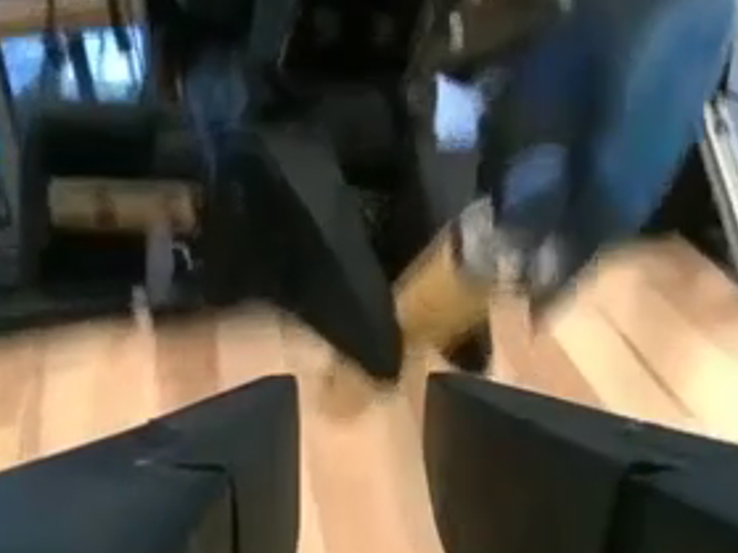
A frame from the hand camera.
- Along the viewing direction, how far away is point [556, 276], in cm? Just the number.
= 16.6
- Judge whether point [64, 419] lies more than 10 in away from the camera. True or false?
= True
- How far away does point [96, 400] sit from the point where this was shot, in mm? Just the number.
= 542
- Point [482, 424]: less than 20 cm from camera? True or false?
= True
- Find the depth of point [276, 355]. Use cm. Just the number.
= 57.7
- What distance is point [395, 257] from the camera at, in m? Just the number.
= 0.246
